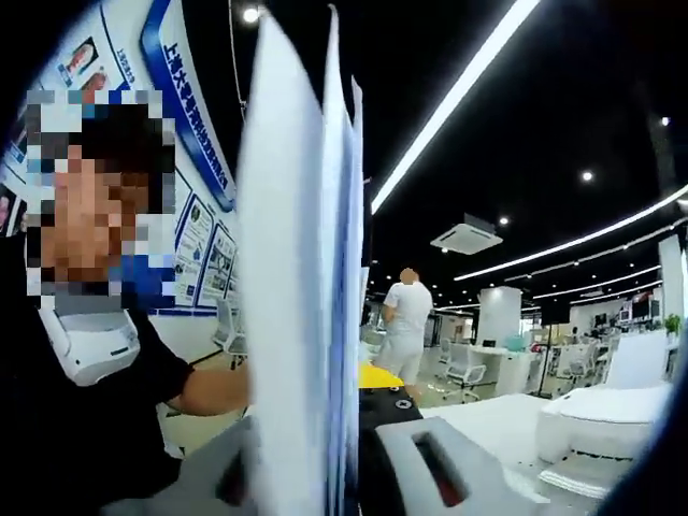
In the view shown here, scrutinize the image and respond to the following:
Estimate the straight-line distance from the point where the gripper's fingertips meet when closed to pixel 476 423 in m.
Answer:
0.729

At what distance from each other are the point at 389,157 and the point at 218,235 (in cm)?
239.7

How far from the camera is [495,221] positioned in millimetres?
3030

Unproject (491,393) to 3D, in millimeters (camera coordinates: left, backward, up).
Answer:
(-2416, -2607, -2162)

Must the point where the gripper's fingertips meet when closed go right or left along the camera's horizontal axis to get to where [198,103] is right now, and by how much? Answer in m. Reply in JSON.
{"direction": "left", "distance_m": 1.265}

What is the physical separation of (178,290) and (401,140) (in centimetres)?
283.0

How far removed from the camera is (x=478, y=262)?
14.556ft

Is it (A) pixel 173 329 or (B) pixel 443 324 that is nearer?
(A) pixel 173 329

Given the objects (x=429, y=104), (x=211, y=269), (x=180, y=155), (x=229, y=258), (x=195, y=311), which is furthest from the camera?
(x=229, y=258)

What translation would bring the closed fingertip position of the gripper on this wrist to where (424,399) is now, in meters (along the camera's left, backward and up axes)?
(-1.156, -2.542, -1.940)

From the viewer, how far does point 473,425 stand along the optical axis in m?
0.482

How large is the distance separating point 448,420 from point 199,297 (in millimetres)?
2770

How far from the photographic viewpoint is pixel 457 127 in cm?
174.2

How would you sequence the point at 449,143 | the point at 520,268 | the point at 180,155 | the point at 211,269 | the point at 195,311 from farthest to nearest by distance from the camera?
the point at 520,268
the point at 211,269
the point at 195,311
the point at 449,143
the point at 180,155

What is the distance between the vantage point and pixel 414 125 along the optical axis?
1.915m

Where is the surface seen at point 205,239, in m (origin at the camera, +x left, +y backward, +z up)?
(1.620, -2.310, 0.260)

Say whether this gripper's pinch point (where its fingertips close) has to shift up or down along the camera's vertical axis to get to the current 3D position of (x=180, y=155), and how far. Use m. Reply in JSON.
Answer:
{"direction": "up", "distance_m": 0.952}

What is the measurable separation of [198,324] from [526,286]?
296.92 inches

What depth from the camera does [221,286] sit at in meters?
3.108

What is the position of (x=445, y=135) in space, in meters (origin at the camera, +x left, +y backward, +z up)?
(-1.055, -1.898, 1.292)

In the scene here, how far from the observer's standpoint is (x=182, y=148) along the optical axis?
1.382 m

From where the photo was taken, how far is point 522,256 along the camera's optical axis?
3.432 m

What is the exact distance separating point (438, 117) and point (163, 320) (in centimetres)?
296.0

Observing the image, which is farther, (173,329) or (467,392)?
(467,392)

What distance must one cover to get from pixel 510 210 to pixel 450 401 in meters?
2.931

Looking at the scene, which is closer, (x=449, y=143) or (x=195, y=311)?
(x=449, y=143)

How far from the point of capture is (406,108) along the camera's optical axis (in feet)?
5.666
